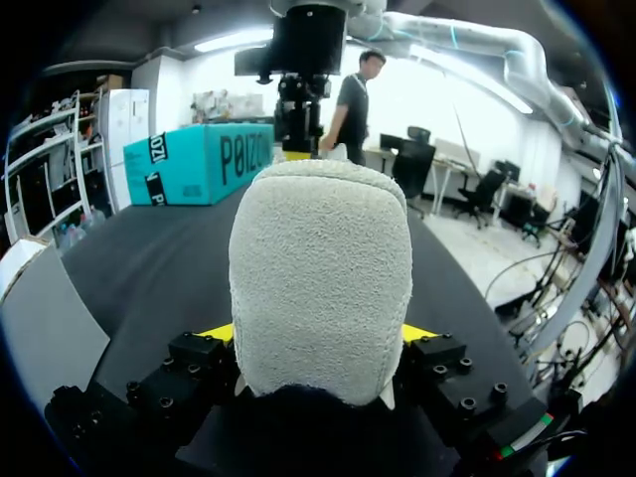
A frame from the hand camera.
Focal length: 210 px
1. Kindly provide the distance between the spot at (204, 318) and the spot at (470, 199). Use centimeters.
320.2 centimeters
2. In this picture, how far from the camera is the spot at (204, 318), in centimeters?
14.7 centimeters
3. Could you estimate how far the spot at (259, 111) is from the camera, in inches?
92.5 inches
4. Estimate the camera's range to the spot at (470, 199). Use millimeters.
2350 millimeters
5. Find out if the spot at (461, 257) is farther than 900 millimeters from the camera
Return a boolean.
true
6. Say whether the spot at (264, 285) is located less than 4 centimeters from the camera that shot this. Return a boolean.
false
